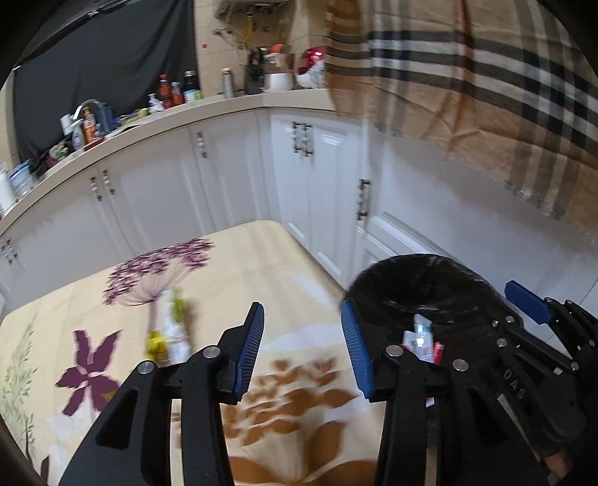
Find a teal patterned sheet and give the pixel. The camera can't see the teal patterned sheet from here.
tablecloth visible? yes
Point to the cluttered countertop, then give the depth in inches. [179, 116], 26.7 inches
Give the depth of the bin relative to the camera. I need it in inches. In this image, the depth of the bin is roughly 14.1 inches.
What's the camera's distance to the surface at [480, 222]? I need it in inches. The z-distance from the camera to the surface at [480, 222] is 12.1 inches.
